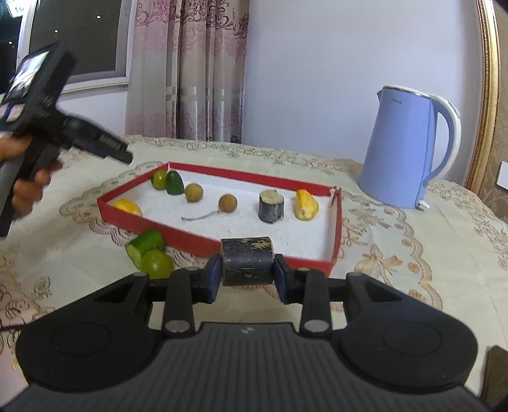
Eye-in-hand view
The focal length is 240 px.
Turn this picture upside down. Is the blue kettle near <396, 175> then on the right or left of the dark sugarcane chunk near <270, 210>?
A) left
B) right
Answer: A
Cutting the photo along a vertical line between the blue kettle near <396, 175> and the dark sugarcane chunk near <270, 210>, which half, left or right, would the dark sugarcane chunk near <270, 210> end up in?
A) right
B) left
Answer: B
